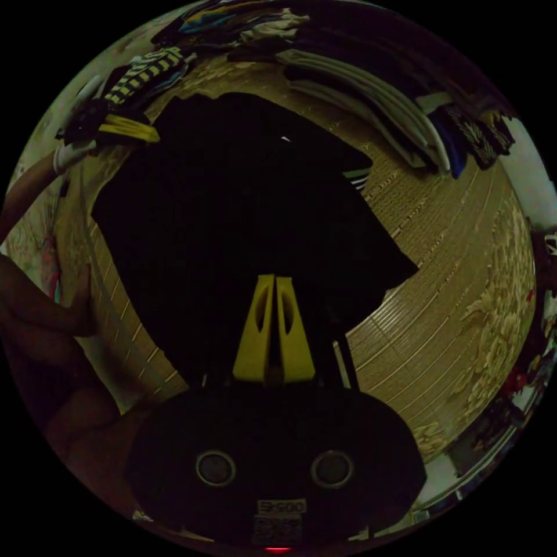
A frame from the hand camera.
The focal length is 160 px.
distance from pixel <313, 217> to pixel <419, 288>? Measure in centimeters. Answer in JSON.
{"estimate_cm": 16.6}
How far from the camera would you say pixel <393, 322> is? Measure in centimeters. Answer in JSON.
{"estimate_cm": 17.5}
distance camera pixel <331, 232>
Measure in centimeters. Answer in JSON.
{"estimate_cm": 16.0}
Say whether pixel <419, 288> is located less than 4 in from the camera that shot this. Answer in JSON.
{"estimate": false}
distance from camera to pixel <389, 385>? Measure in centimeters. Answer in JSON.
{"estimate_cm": 18.6}
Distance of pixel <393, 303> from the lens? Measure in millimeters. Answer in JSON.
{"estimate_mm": 172}
